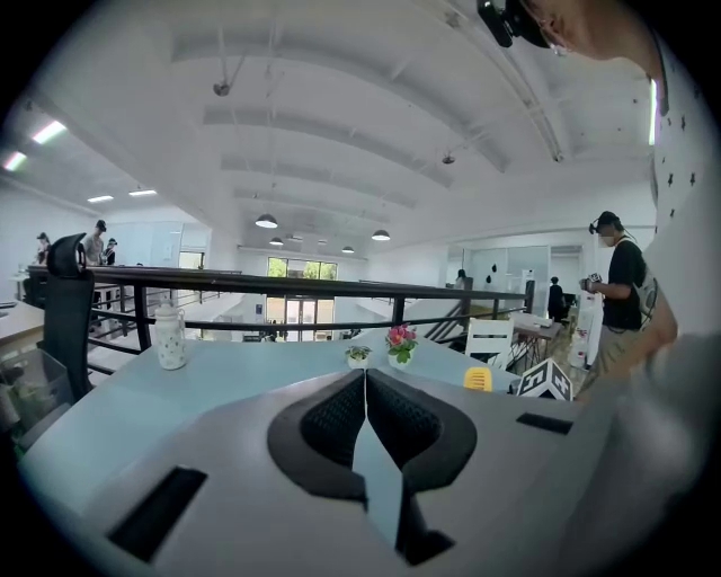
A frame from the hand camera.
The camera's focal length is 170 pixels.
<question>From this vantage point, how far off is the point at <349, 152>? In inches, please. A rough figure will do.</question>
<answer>121 inches.</answer>
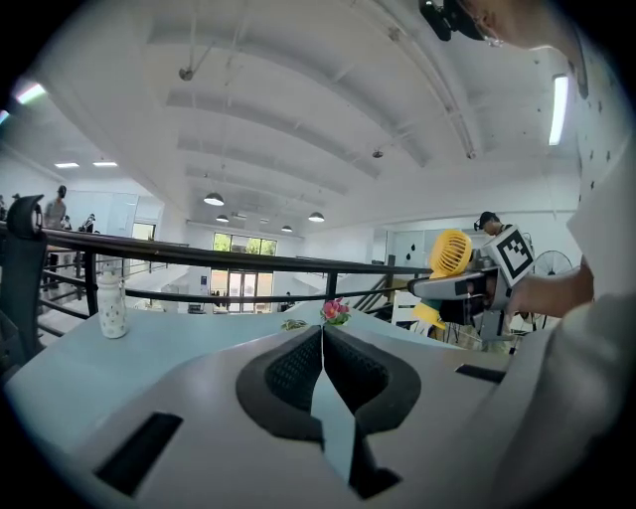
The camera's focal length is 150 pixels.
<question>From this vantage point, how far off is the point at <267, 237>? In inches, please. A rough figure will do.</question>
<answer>248 inches.</answer>
